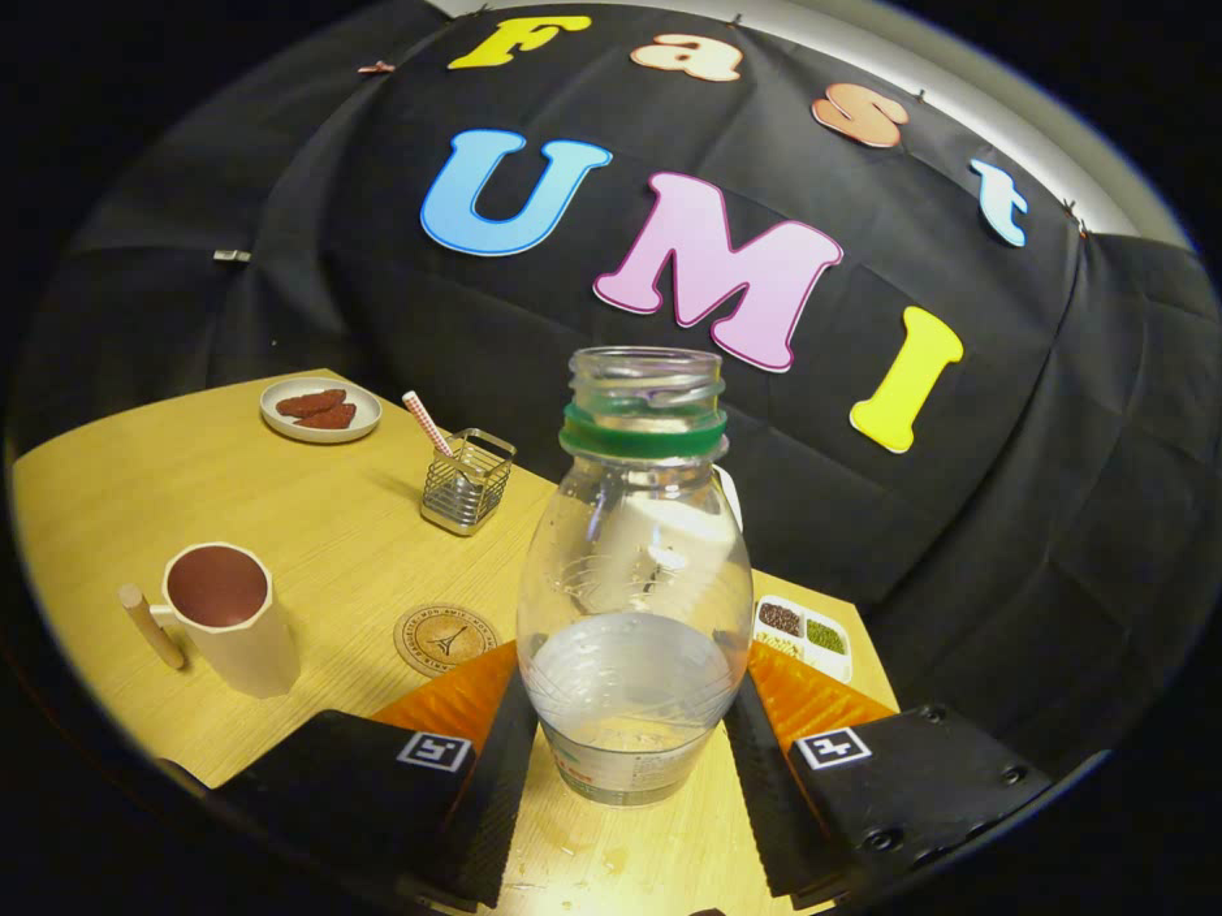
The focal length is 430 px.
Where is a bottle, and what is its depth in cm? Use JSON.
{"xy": [637, 592], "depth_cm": 8.2}
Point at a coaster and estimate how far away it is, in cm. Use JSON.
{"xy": [440, 634], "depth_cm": 30.7}
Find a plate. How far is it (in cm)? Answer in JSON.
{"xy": [312, 384], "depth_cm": 60.4}
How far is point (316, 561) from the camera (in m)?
0.318
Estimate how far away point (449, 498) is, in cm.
44.8
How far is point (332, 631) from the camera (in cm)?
25.8
